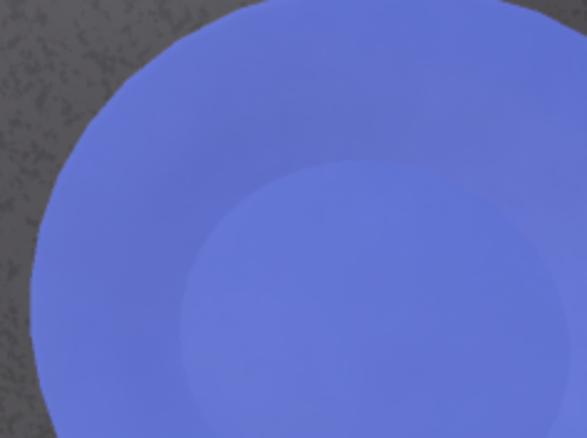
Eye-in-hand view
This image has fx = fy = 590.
What distance separates the spot at pixel (407, 399) from the plate @ (412, 308)?
A: 2 centimeters B: 4 centimeters
-> B
How far from the camera would you say the spot at pixel (447, 317) is?
A: 35 centimeters B: 21 centimeters C: 94 centimeters D: 57 centimeters
-> B
Tell me how far into the scene the plate @ (412, 308) sits, measured from the camera.
A: 22 centimeters B: 13 centimeters C: 8 centimeters
-> A
What's the distance from my viewpoint to the spot at pixel (174, 270)?
A: 14 centimeters B: 23 centimeters C: 9 centimeters
-> B
Estimate depth: the spot at pixel (407, 399).
A: 22 centimeters B: 11 centimeters
-> A
Camera-to-spot at pixel (30, 40) range?
A: 39 centimeters B: 8 centimeters C: 14 centimeters D: 23 centimeters
-> D
Measure how far the spot at pixel (526, 330) and the spot at pixel (30, 40) are from each other.
A: 35 centimeters B: 21 centimeters C: 8 centimeters D: 13 centimeters
-> B
distance from camera to the spot at pixel (526, 330)?
A: 21 centimeters B: 37 centimeters
-> A
